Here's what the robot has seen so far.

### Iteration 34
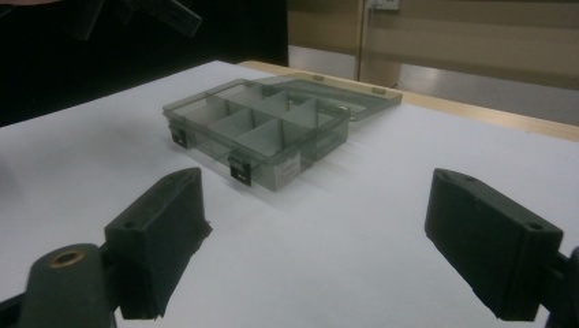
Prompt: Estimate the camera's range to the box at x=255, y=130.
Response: 11.8 in

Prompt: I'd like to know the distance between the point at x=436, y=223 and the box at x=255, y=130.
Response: 9.0 in


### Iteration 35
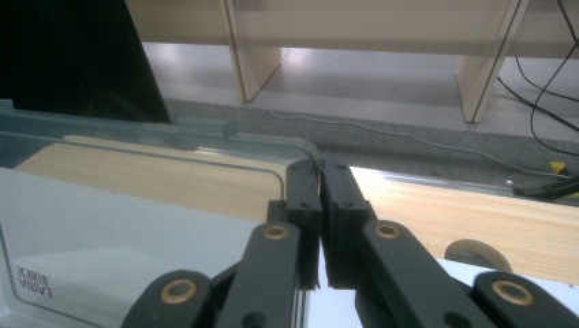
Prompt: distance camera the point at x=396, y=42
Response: 51.3 in

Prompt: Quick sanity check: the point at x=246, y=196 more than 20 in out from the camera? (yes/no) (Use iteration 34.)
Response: no

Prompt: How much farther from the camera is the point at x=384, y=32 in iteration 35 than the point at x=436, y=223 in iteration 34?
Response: 47.0 in

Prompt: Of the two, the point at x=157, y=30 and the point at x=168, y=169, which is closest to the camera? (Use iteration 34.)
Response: the point at x=168, y=169

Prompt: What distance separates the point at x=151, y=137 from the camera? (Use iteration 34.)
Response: 15.3 in

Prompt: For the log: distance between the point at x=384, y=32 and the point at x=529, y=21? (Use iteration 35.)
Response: 20.2 in

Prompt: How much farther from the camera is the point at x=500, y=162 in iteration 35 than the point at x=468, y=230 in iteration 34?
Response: 44.5 in

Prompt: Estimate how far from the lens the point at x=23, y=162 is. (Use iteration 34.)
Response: 13.8 in

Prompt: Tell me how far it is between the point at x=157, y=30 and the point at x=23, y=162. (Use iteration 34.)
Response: 29.7 in

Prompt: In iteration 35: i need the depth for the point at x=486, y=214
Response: 10.9 in

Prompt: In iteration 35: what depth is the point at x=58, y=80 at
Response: 41.7 in

